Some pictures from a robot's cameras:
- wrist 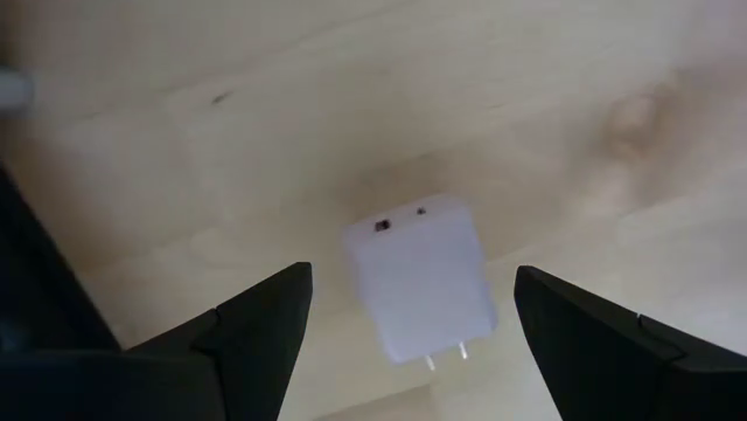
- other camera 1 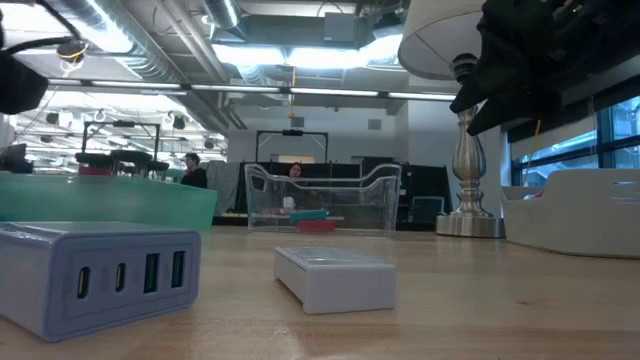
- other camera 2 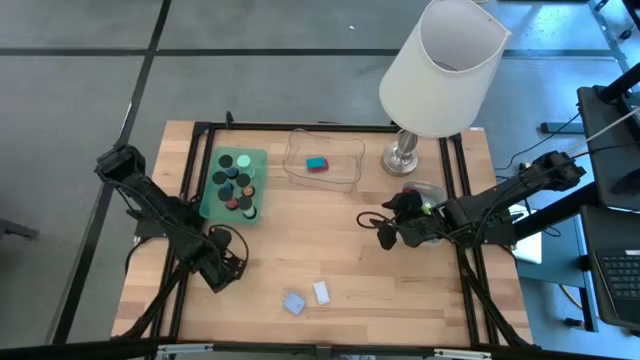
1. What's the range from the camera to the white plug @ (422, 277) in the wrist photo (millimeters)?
around 119 mm
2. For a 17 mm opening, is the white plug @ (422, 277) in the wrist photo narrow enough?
nope
